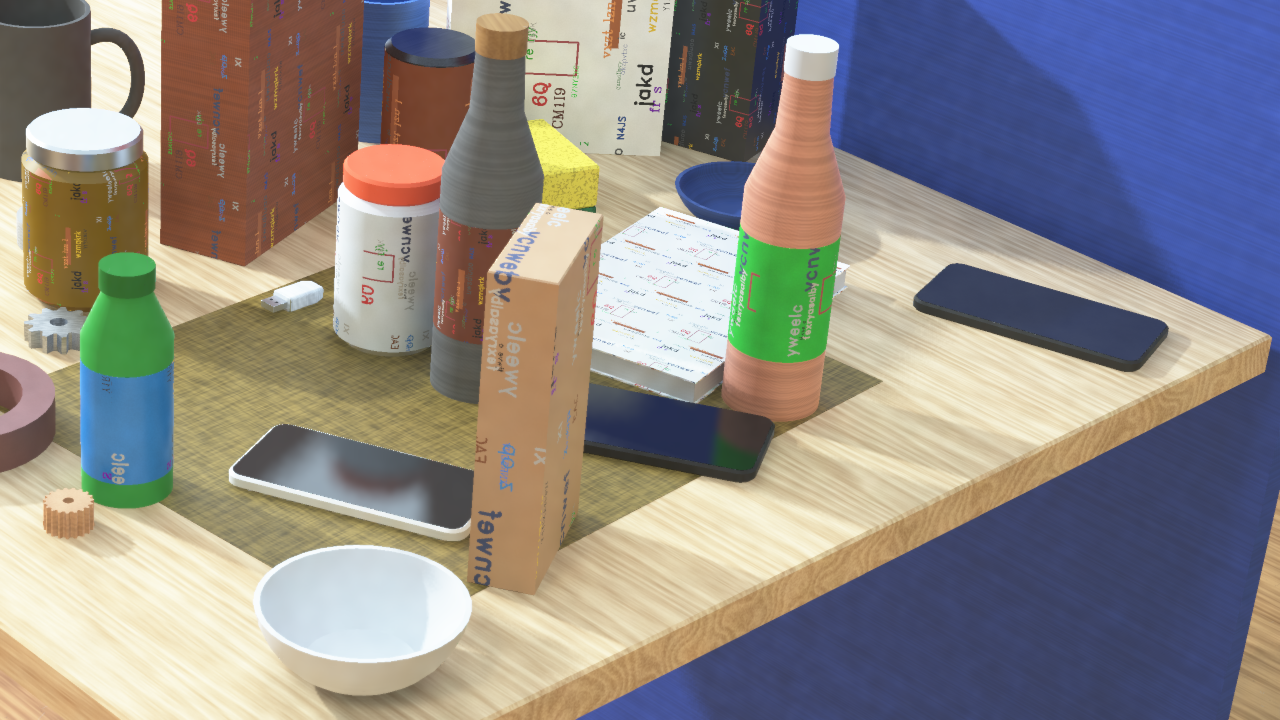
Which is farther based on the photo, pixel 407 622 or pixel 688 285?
pixel 688 285

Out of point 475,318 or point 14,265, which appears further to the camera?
point 14,265

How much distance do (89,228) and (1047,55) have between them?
679 mm

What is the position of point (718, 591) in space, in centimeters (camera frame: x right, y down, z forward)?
(4.2, 12.4, 145.1)

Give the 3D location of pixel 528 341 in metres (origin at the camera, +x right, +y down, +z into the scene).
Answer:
(-0.056, -0.009, 1.365)

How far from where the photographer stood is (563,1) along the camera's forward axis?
1917mm

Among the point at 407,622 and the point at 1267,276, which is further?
the point at 1267,276

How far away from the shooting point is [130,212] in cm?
166.0

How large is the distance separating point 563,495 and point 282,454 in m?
0.175

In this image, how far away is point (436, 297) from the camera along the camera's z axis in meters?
1.605

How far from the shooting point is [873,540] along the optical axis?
60.12 inches

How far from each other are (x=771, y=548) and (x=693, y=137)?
1.855ft

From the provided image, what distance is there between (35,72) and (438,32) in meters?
0.271

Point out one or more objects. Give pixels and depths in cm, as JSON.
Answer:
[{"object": "plug", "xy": [294, 297], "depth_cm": 170.0}, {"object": "gear", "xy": [68, 513], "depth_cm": 143.4}]

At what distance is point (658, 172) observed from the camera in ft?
6.411

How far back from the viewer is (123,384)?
143.9 cm

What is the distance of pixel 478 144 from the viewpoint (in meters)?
1.551

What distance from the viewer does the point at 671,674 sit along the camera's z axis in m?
2.360
